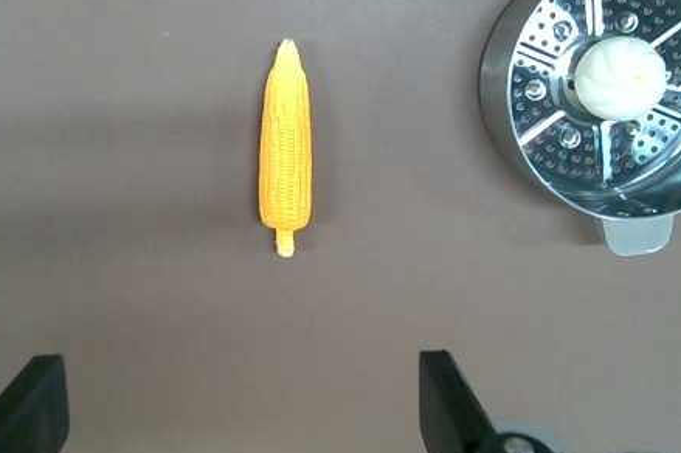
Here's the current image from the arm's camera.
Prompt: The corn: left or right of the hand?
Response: Right.

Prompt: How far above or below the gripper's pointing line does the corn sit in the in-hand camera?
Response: Up 0.7 centimeters.

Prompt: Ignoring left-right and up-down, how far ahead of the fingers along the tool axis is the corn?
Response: ~38.4 centimeters.

